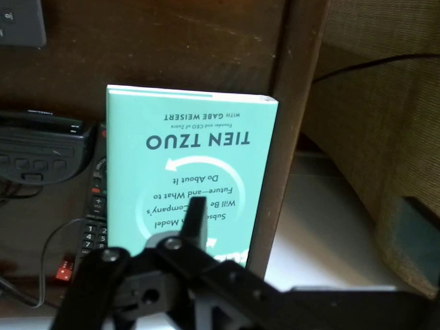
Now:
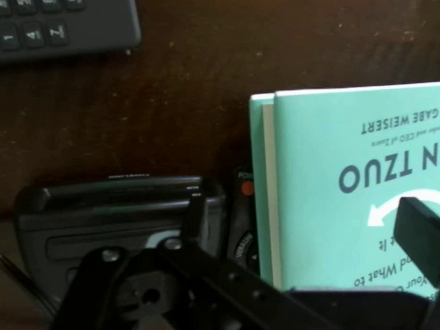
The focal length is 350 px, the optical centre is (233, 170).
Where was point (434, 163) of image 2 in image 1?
[218, 144]
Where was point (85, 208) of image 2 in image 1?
[8, 125]
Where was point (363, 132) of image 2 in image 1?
[165, 119]
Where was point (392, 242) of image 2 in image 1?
[183, 181]
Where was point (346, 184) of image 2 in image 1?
[151, 145]
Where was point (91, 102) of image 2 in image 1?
[23, 65]
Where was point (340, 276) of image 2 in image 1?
[143, 191]
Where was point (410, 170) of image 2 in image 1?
[198, 144]
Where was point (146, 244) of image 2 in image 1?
[39, 151]
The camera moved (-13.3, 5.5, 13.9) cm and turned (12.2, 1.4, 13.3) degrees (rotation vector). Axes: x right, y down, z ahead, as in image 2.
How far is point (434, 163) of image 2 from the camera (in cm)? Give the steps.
Match in image 1: (218, 144)
Lens distortion: small
Corrected for the turn = (218, 144) rotated by (-12.2, -1.4, -13.3) degrees = (212, 223)
Parallax in x = 212 - 434 = -222 px
Pixels from centre = 212 - 233 = -21 px
Depth = (focal length × move right - pixels from centre × move ahead) / parallax = (350 × (-13.3) - (-21) × 13.9) / (-222) = (-4655 - (-291.9)) / (-222) = -4363.1 / (-222) = 19.7 cm
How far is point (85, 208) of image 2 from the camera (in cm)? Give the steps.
Match in image 1: (8, 125)
Lens distortion: small
Corrected for the turn = (8, 125) rotated by (-12.2, -1.4, -13.3) degrees = (-3, 255)
Parallax in x = -3 - 85 = -88 px
Pixels from centre = -3 - 233 = -236 px
Depth = (focal length × move right - pixels from centre × move ahead) / parallax = (350 × (-13.3) - (-236) × 13.9) / (-88) = (-4655 - (-3280.4)) / (-88) = -1374.6 / (-88) = 15.6 cm
